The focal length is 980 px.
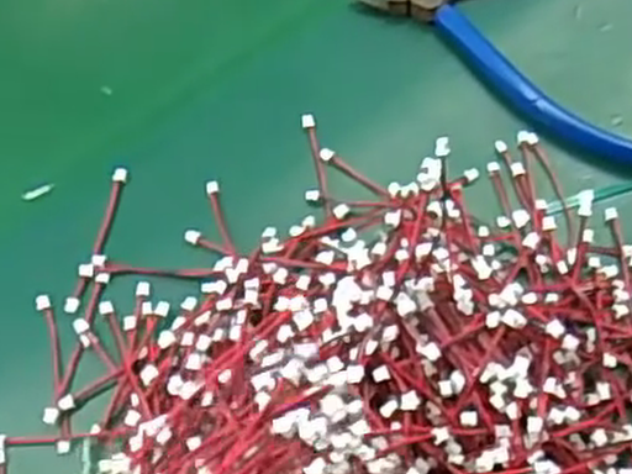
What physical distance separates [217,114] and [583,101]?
0.144 m

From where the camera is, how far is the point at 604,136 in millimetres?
357

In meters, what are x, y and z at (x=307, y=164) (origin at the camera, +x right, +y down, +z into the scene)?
(-0.002, -0.027, 0.376)

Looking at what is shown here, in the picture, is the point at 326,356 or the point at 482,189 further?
the point at 482,189

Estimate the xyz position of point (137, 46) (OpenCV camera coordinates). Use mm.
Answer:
(-101, -110, 585)

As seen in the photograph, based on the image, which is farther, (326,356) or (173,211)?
(173,211)

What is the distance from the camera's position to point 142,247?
1.220 feet

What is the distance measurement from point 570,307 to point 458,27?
12.8cm

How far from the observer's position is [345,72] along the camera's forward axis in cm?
39.1

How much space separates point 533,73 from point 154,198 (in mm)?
156

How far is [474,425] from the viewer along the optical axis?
30.1 cm

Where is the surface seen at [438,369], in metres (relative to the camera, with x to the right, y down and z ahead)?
(0.039, 0.042, 0.308)

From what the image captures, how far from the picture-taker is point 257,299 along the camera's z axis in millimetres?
337

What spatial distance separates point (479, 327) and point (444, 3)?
14.9 centimetres

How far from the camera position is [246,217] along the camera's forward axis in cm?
37.0

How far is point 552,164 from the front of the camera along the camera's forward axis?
0.363 meters

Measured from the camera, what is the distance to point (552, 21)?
39.4cm

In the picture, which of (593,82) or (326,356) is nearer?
(326,356)

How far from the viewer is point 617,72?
383 millimetres

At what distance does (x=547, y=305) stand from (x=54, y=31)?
0.355 meters

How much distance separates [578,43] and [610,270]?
0.104 m
